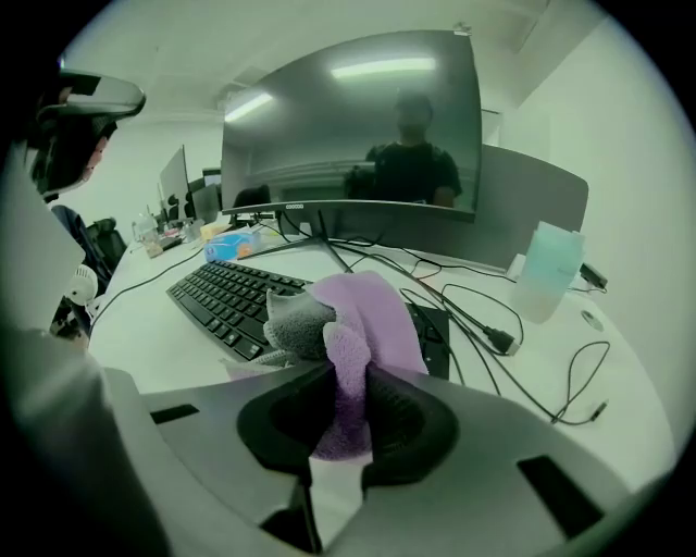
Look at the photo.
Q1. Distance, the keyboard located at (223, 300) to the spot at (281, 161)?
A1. 295 mm

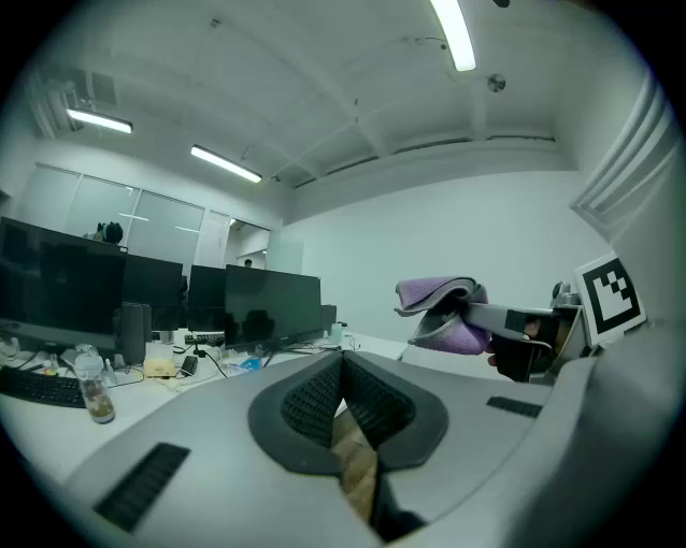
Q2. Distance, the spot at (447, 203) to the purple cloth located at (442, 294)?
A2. 2252 mm

